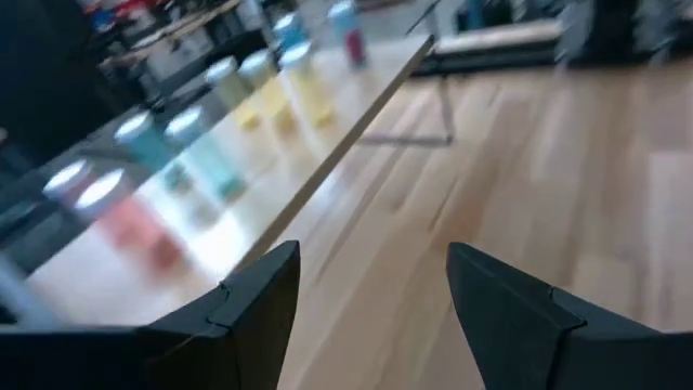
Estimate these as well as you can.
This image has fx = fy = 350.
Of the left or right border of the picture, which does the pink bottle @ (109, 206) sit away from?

Right.

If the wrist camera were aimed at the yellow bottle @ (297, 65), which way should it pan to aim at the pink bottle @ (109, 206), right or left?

Left.

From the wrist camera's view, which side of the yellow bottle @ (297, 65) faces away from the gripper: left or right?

Left.

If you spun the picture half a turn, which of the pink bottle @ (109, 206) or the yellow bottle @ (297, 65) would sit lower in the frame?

The yellow bottle.

